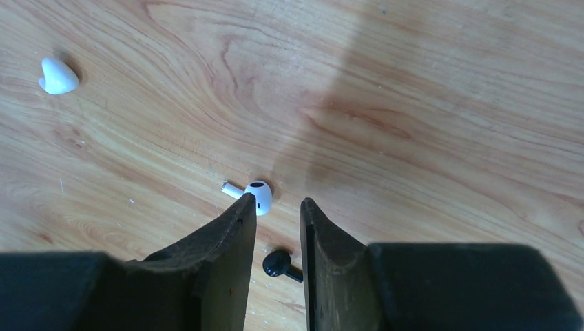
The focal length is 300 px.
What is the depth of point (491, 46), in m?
0.10
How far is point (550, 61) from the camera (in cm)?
9.7
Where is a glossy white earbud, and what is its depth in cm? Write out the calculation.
Location: (59, 82)
Endpoints: (58, 60), (58, 94)
Span in the image = 94 - 60 = 34 px
Real span ≈ 1.8 cm
Depth = focal length · real span / span in the image = 300 · 1.8 / 34 = 15.9 cm
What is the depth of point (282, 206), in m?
0.17
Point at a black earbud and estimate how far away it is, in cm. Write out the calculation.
Location: (276, 263)
Endpoints: (282, 274), (287, 252)
Span in the image = √((287 - 282)² + (274 - 252)²) = 23 px
Real span ≈ 1.4 cm
Depth = focal length · real span / span in the image = 300 · 1.4 / 23 = 18.3 cm
